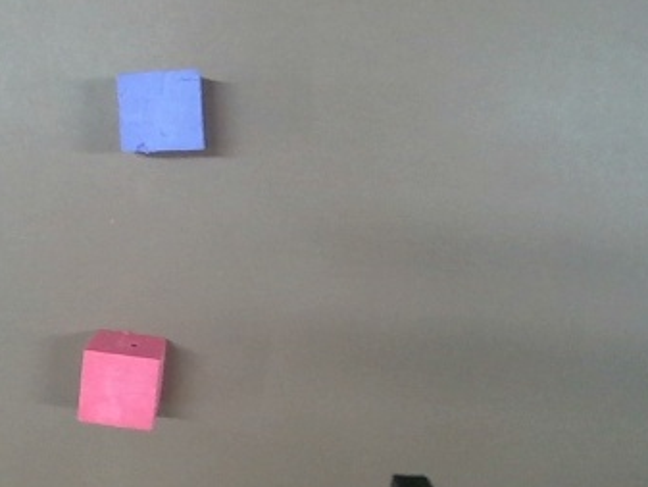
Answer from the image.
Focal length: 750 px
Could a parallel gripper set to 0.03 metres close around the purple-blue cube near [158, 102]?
No
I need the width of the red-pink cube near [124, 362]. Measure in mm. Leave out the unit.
63
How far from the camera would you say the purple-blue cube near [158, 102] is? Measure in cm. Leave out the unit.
55.4
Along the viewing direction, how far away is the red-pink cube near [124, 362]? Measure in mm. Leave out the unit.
580
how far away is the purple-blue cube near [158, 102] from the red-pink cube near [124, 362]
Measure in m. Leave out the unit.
0.201
